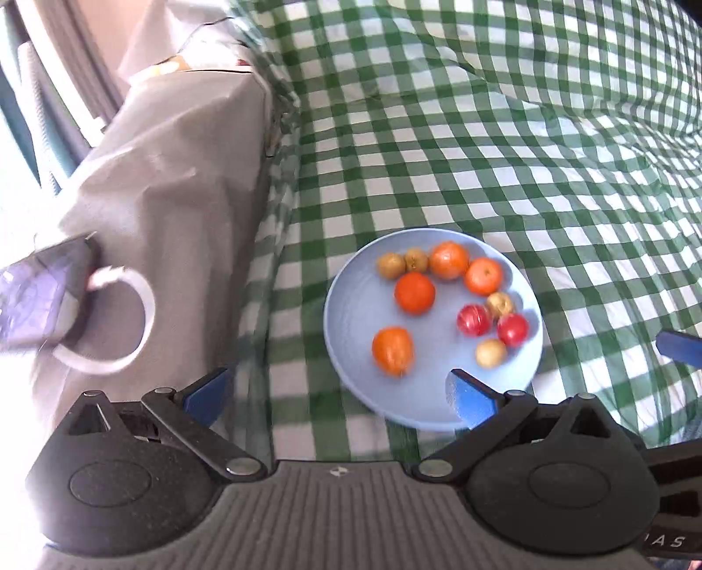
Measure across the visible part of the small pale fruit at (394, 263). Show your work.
True size ≈ 2.6 cm
Endpoints: (380, 274), (402, 257)
Size in pixels = √((402 - 380)² + (274 - 257)²) = 28 px
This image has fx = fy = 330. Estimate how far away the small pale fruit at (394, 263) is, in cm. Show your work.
Distance = focal length · true size / size in pixels = 330 · 2.6 / 28 = 30.6 cm
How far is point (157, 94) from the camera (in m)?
0.287
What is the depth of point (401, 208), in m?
0.369
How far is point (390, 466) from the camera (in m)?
0.061
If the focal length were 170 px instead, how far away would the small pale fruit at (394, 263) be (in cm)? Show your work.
Distance = focal length · true size / size in pixels = 170 · 2.6 / 28 = 15.8 cm
